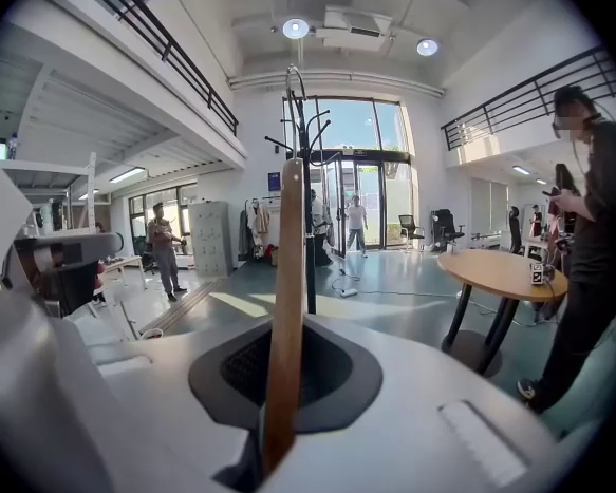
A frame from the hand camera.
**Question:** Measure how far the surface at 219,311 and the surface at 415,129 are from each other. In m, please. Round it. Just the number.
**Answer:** 6.3

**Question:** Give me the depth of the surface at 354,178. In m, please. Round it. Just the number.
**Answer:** 4.1

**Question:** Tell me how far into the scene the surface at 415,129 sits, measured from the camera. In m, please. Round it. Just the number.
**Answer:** 3.5

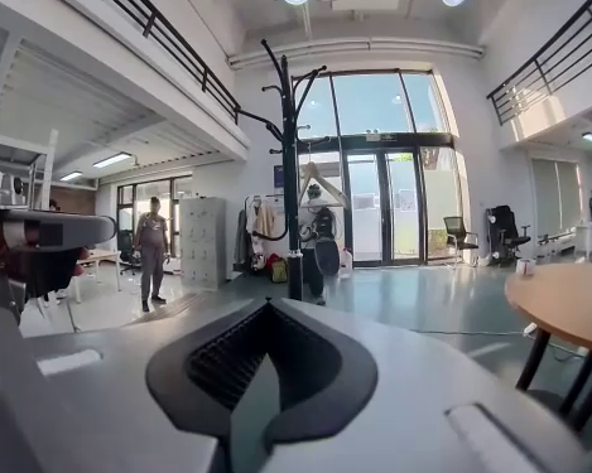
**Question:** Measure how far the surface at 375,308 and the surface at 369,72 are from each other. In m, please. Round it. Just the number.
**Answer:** 4.9

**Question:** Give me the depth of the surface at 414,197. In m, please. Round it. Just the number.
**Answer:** 3.7

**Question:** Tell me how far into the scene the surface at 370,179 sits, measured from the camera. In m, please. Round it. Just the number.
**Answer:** 3.8

